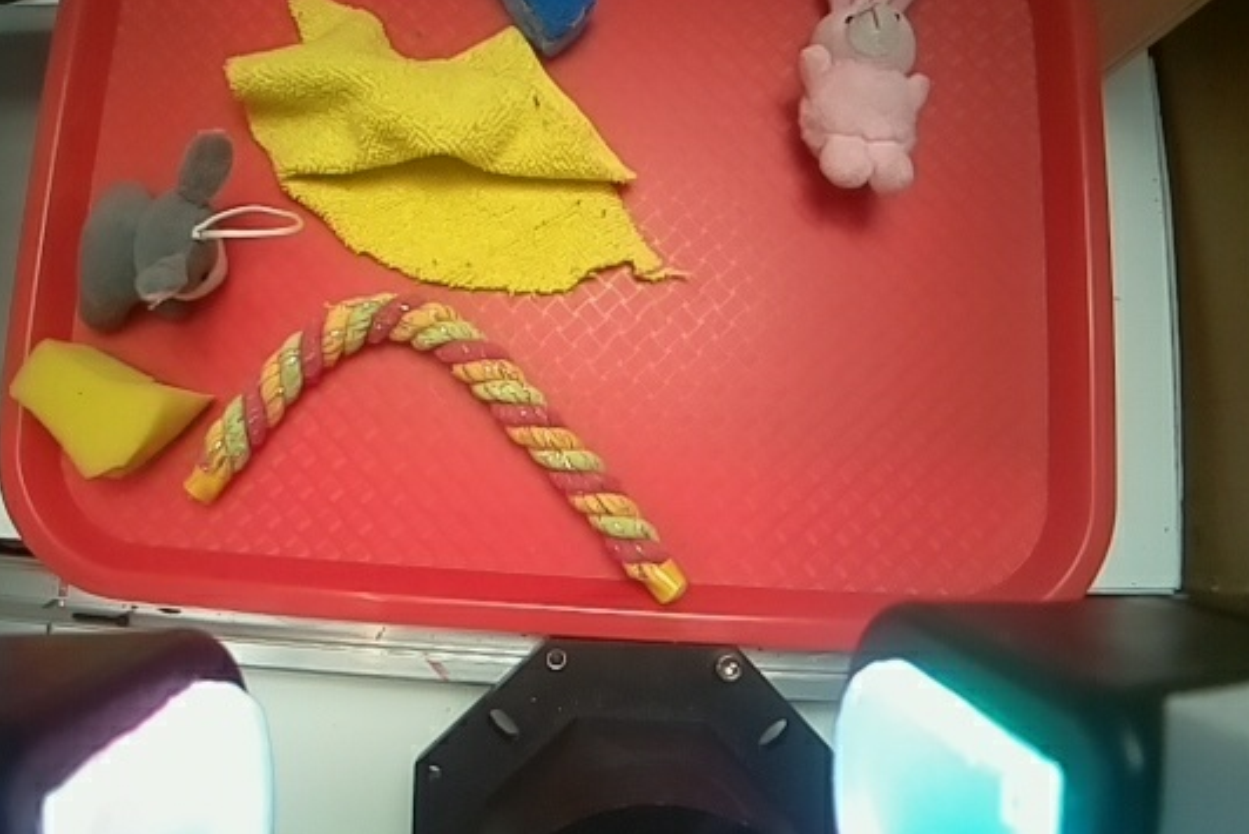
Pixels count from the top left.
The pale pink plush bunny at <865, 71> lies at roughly 287 mm from the camera.
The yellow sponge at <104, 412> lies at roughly 277 mm from the camera.
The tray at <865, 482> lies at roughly 293 mm from the camera.
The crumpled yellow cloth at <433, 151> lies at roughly 288 mm from the camera.
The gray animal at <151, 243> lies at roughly 273 mm from the camera.
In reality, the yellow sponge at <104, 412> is 59 mm wide.
